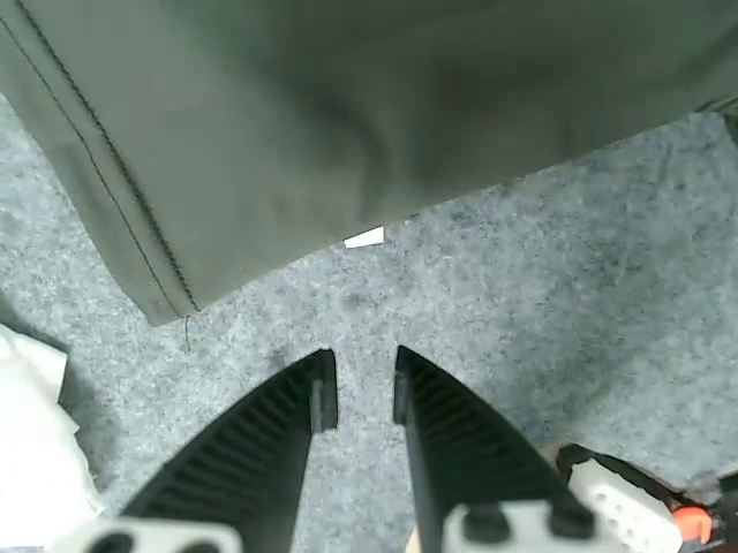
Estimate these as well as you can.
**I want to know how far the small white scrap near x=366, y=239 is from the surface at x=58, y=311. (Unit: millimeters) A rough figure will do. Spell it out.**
One hundred nineteen millimetres.

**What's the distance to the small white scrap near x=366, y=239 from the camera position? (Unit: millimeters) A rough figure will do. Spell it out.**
One hundred eighty-seven millimetres.

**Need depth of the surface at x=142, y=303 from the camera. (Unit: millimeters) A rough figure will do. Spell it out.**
One hundred ninety-six millimetres.

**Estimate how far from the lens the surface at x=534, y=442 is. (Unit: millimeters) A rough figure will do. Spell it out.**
Two hundred twenty-six millimetres.

